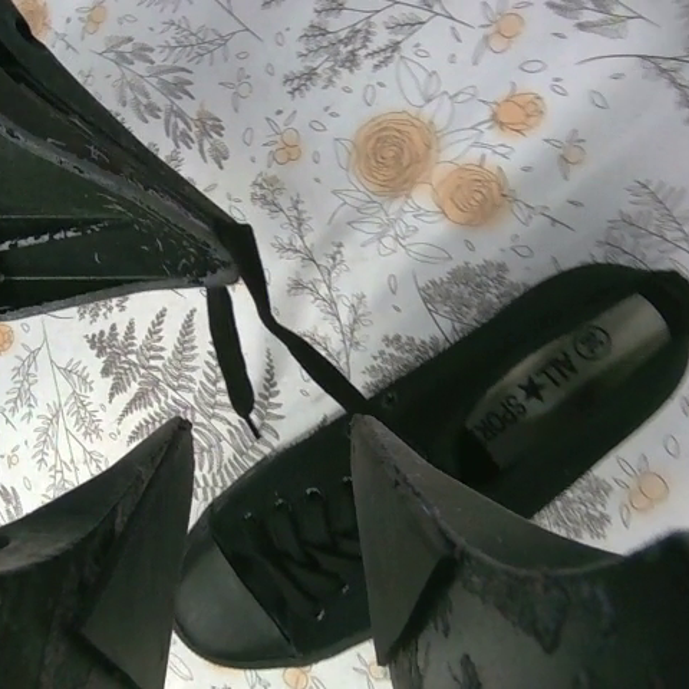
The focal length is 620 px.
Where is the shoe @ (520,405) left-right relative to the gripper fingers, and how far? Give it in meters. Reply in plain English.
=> Close to 0.099 m to the right.
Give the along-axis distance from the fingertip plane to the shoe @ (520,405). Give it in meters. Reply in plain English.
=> It's 0.060 m.
